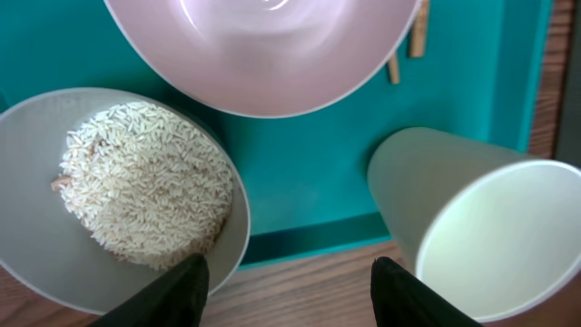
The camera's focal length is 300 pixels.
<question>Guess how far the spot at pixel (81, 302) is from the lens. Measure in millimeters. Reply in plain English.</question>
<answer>The spot at pixel (81, 302) sits about 157 millimeters away.</answer>
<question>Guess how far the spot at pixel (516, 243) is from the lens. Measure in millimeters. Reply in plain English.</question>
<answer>The spot at pixel (516, 243) sits about 139 millimeters away.</answer>
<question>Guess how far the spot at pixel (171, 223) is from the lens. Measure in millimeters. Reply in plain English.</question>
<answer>The spot at pixel (171, 223) sits about 171 millimeters away.</answer>
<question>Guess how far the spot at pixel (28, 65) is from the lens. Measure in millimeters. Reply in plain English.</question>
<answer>The spot at pixel (28, 65) sits about 151 millimeters away.</answer>
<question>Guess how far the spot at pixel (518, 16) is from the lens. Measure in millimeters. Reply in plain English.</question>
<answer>The spot at pixel (518, 16) sits about 162 millimeters away.</answer>
